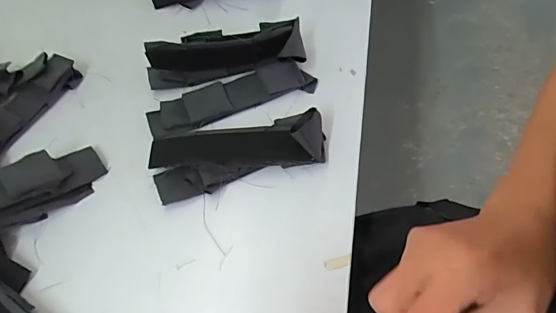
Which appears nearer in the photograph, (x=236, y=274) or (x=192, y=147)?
(x=236, y=274)

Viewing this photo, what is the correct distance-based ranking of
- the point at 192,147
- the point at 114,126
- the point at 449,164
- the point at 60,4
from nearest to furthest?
the point at 192,147 < the point at 114,126 < the point at 60,4 < the point at 449,164

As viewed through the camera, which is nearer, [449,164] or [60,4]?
[60,4]

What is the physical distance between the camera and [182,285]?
40.8 cm

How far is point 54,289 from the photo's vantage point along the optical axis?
413 mm

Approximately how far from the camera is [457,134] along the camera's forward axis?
1.33 meters

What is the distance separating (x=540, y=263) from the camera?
8.42 inches

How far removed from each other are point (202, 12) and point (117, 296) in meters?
0.43

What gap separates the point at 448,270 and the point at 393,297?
0.03 meters

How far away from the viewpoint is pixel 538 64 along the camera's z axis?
147.6 cm

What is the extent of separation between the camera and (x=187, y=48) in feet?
1.68

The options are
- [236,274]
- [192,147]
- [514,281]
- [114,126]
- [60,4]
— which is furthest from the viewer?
[60,4]

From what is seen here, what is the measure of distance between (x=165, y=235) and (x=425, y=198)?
1074 mm

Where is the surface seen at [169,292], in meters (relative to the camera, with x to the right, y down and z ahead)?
(-0.107, 0.134, 0.405)

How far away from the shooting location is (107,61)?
0.63 m

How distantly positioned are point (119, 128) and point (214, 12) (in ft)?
0.80

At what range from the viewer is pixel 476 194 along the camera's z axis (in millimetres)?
1328

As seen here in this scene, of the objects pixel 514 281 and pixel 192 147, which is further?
pixel 192 147

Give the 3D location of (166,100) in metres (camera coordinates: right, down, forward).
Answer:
(-0.145, -0.073, 0.533)

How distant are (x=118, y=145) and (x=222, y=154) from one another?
138mm

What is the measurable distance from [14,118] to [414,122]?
130.9cm

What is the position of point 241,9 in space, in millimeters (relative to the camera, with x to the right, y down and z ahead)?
(-56, -226, 632)

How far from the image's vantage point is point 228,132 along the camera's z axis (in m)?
0.48
